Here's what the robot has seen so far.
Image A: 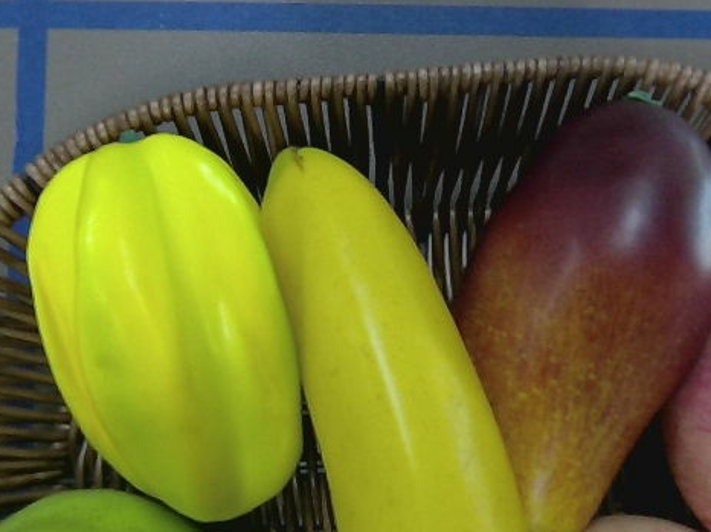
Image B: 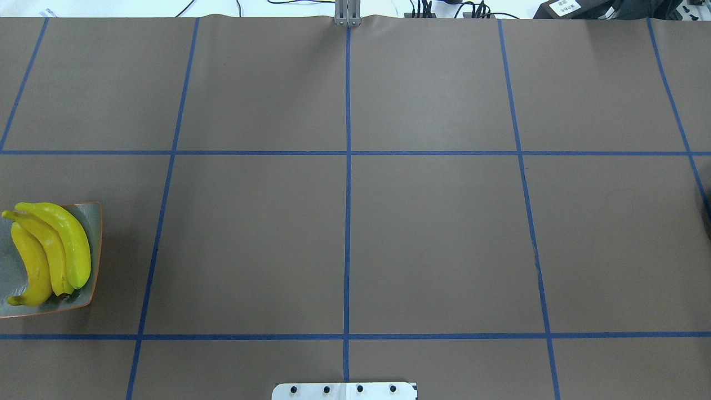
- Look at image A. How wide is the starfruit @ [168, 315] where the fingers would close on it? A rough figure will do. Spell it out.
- Two inches.
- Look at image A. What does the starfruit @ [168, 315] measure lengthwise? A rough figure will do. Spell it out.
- Four inches.
